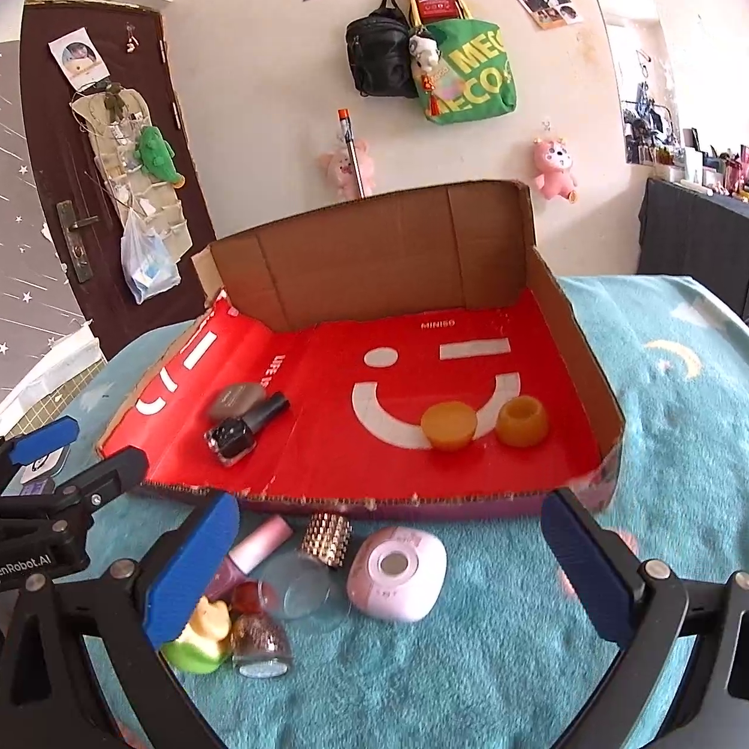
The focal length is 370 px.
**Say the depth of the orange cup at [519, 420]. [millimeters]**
Approximately 222mm.

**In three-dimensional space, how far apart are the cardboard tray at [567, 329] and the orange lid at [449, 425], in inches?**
Approximately 4.0in.

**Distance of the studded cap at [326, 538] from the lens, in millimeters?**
Approximately 184mm.

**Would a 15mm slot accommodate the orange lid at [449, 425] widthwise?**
No.

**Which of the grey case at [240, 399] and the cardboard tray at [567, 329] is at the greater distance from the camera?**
The grey case.

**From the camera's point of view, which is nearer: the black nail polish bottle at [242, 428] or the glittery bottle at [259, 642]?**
The glittery bottle.

